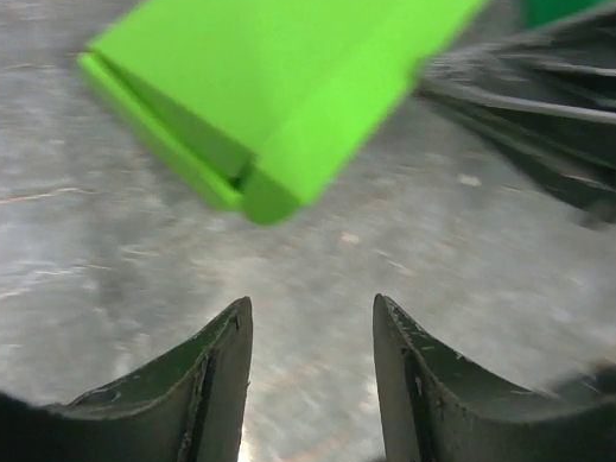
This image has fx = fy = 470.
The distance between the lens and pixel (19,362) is 18 centimeters.
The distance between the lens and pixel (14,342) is 18 centimeters.
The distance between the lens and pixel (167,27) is 18 centimeters.
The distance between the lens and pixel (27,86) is 19 centimeters.
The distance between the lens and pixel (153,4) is 19 centimeters.
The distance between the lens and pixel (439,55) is 17 centimeters.
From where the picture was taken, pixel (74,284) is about 19 centimeters away.
